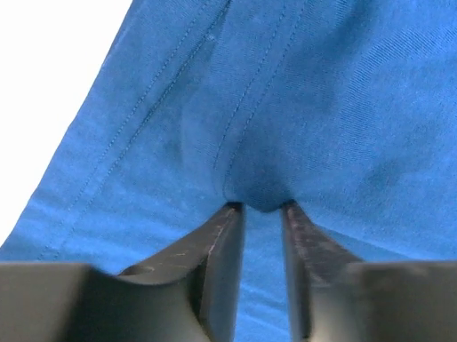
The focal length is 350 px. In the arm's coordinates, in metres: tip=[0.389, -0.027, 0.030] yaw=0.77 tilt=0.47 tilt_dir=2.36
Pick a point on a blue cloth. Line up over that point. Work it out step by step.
Blue cloth: at (372, 87)
Going straight down, the gripper lands at: (261, 196)
Gap right in the picture ≈ 0.042 m
Gap up in the picture ≈ 0.050 m
Picture right, in the arm's axes = (cos(yaw), sin(yaw)) = (cos(0.77), sin(0.77)) = (0.718, 0.696)
Picture up, in the arm's axes = (-sin(yaw), cos(yaw)) = (-0.696, 0.718)
Move = gap right × picture right + gap up × picture up = 0.042 × (0.718, 0.696) + 0.050 × (-0.696, 0.718) = (-0.005, 0.065) m
New position = tip + move = (0.389, -0.027) + (-0.005, 0.065) = (0.384, 0.038) m
Length of the move = √((-0.005)² + 0.065²) = 0.065 m
Already lined up (within 0.02 m)? 0.065 ≥ 0.02, so no
